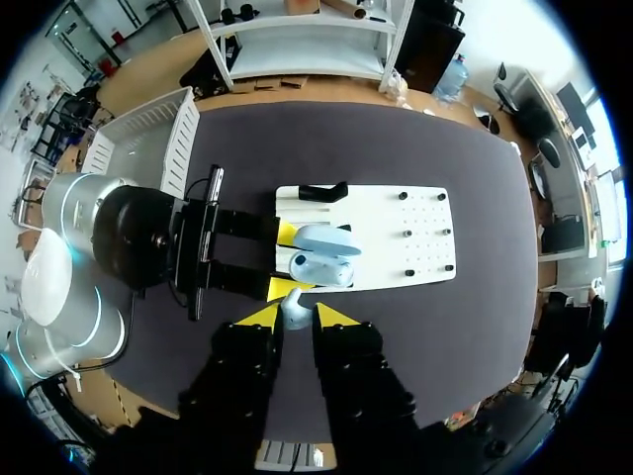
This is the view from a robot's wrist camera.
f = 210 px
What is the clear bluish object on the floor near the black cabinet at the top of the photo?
A large water bottle
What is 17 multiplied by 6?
102
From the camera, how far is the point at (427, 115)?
0.346 m.
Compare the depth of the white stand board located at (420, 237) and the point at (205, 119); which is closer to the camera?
The white stand board located at (420, 237).
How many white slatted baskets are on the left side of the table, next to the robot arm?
One
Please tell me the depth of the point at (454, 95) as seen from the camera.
1.109 m.
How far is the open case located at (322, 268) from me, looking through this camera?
0.146 m.
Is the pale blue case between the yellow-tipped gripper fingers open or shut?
Open
